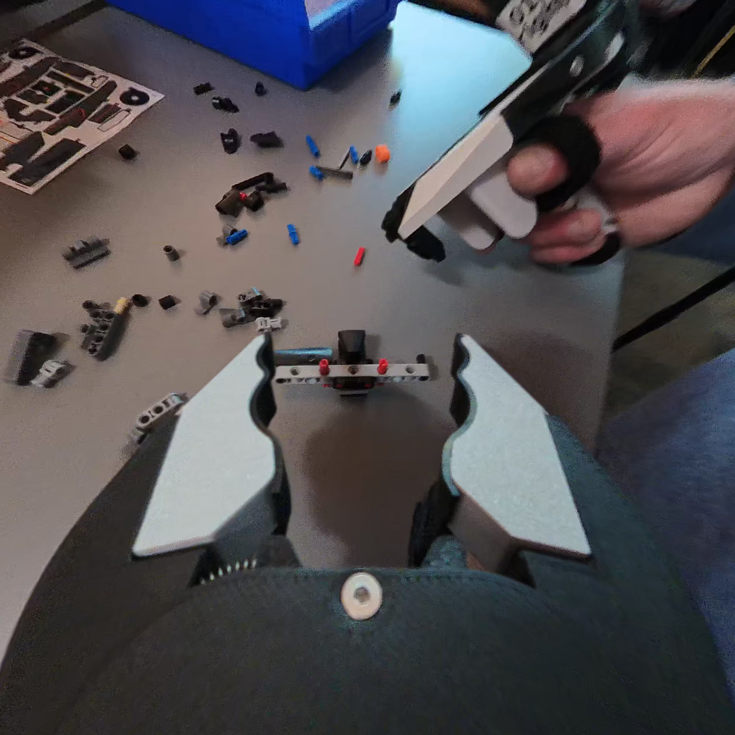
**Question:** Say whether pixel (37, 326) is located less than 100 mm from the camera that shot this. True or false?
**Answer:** False.

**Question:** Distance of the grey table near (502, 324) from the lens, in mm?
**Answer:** 228

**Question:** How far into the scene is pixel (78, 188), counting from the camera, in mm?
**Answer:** 246

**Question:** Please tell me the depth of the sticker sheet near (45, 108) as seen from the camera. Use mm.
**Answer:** 280

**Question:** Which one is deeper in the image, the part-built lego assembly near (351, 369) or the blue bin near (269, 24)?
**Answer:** blue bin

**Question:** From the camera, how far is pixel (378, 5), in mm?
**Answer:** 325

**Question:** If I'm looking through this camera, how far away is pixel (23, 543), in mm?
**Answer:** 154

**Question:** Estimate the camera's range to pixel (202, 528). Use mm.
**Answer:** 62

